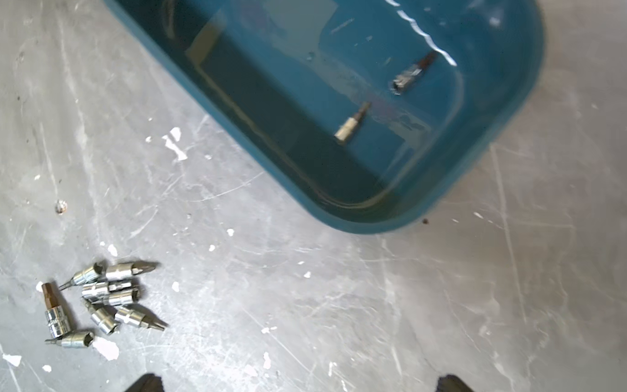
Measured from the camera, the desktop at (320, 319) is two hundred twenty-six millimetres away.
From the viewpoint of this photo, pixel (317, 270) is two hundred twenty-nine millimetres away.
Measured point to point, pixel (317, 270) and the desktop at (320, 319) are thirty-four millimetres apart.
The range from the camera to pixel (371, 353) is two hundred twenty-six millimetres.
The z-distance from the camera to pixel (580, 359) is two hundred thirty-two millimetres.
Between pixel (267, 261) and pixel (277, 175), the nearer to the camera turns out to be pixel (277, 175).
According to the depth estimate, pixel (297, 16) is two hundred forty-three millimetres from the camera.
